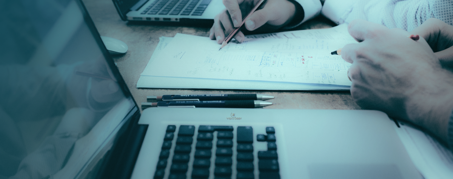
**Question:** Order the stack of paper @ column 251, row 61 and the pen @ column 208, row 104 by distance to the camera: which is closest?
**Answer:** the pen

**Question:** Compute the real length of the pen @ column 208, row 104. Say it as you would aloud.
**Answer:** fourteen centimetres

